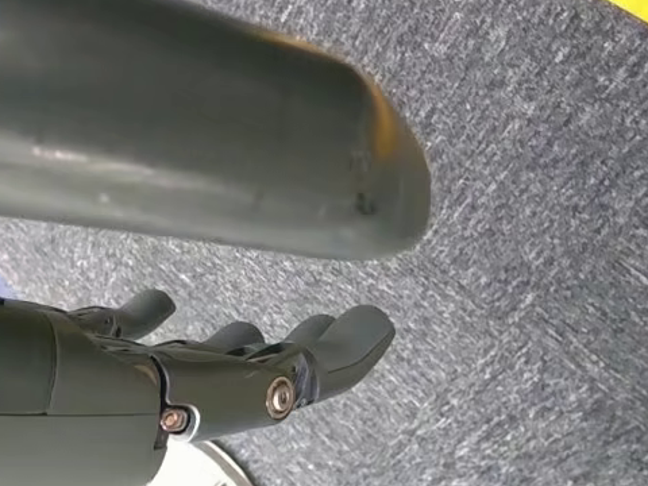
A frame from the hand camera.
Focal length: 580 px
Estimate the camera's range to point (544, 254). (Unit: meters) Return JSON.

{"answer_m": 0.720}

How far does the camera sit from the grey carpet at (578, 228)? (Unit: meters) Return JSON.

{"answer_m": 0.695}

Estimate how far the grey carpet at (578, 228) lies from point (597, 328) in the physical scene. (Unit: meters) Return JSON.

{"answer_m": 0.121}

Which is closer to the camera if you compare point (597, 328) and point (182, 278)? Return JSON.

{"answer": "point (597, 328)"}

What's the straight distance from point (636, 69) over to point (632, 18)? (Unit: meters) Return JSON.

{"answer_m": 0.049}

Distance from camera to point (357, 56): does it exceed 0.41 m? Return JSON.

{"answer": true}

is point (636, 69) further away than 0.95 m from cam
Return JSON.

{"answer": false}

